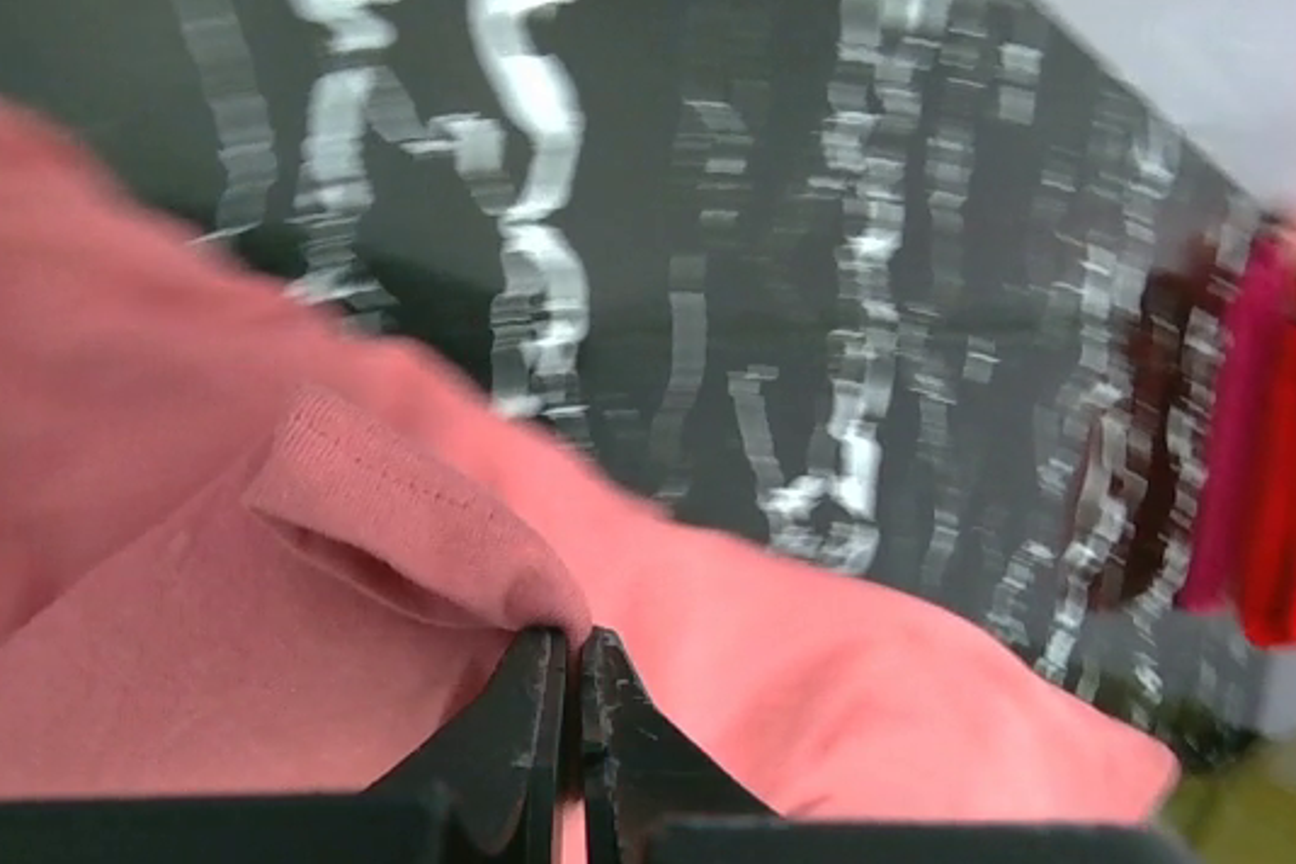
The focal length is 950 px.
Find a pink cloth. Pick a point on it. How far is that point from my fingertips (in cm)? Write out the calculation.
Where the fingertips would meet: at (576, 651), depth ≈ 14.9 cm
Pink cloth: at (1255, 314), depth ≈ 51.4 cm
Forward = object depth − fingertip depth = 51.4 − 14.9 = 36.5 cm
Right of the fingertips ≈ 36.9 cm
Down from the fingertips ≈ -13.7 cm
Distance = √(forward² + right² + down²) = √(36.5² + 36.9² + (-13.7)²) = 53.7 cm
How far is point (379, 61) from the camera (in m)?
0.18
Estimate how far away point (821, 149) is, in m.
0.28
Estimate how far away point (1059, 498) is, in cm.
41.6
